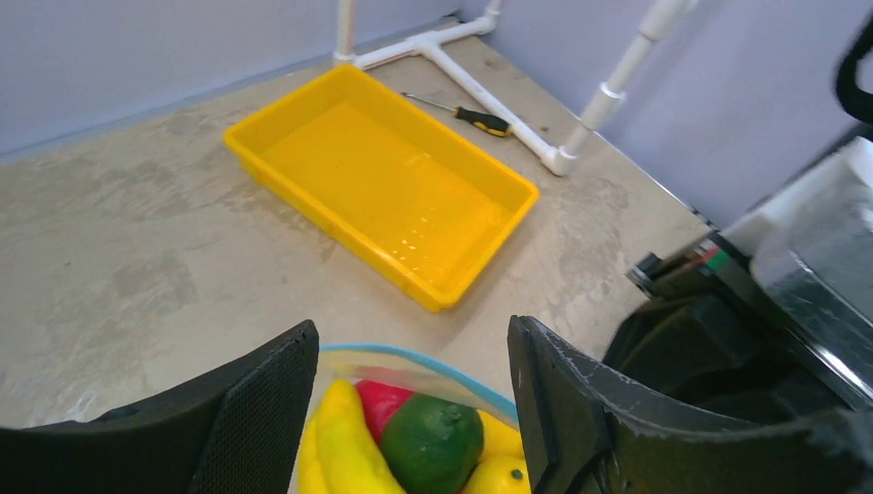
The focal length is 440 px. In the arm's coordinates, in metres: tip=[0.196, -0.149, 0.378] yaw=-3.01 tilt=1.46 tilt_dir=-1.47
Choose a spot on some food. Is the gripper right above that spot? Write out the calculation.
Food: pixel (431, 436)
Going straight down, the gripper lands at: (376, 435)
Offset right in the image ≈ 0.031 m
Offset up in the image ≈ -0.005 m
Image right, in the arm's axes = (cos(yaw), sin(yaw)) = (cos(-3.01), sin(-3.01)) = (-0.991, -0.131)
Image up, in the arm's axes = (-sin(yaw), cos(yaw)) = (0.131, -0.991)
Move = offset right · image right + offset up · image up = 0.031 · (-0.991, -0.131) + (-0.005) · (0.131, -0.991) = (-0.031, 0.001) m
Target = tip + move = (0.196, -0.149) + (-0.031, 0.001) = (0.165, -0.148) m
Length of the move = √((-0.031)² + 0.001²) = 0.031 m
Lined up (within 0.02 m)? 0.031 ≥ 0.02, so no
